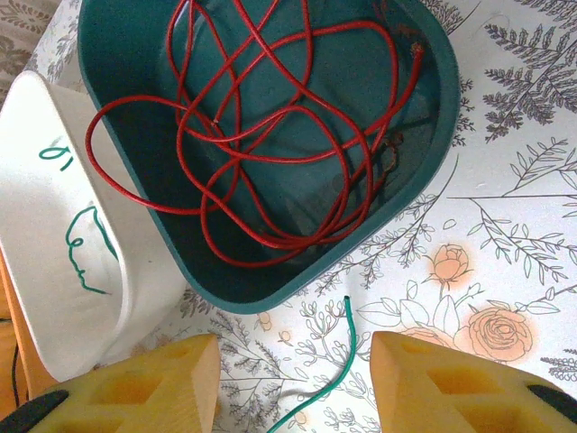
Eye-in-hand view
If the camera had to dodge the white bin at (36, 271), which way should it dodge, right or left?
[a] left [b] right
b
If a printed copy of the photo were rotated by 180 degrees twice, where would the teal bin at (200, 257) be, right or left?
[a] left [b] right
a
